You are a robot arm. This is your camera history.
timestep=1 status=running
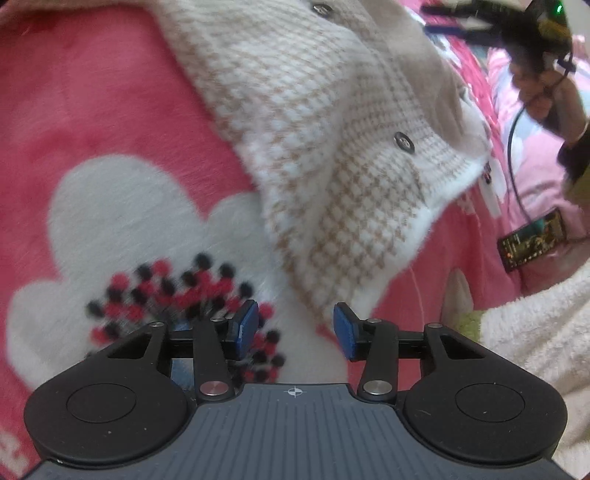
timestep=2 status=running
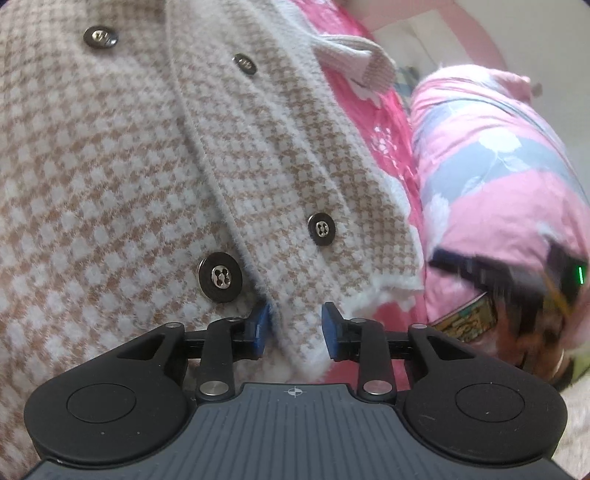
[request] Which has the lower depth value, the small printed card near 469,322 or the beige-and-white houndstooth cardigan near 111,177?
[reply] the beige-and-white houndstooth cardigan
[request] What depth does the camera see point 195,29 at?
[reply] 16.8 cm
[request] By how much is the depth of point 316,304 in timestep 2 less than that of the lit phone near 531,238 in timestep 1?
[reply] 19.3 cm
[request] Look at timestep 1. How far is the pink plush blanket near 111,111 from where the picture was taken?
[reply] 12.8 cm
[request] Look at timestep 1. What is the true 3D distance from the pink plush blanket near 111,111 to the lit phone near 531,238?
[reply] 61.6 cm
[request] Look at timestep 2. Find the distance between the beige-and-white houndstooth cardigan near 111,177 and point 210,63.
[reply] 12.5 cm
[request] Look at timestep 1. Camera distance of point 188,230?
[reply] 14.3 cm
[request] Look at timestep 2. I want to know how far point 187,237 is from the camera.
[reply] 13.9 cm
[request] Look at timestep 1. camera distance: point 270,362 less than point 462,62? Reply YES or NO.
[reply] YES
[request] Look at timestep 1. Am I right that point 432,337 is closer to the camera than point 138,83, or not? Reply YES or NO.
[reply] YES
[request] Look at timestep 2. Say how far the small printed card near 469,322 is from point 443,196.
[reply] 25.4 cm
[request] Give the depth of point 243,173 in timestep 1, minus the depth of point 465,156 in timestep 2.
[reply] -32.4 cm
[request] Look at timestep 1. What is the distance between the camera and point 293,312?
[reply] 16.7 cm
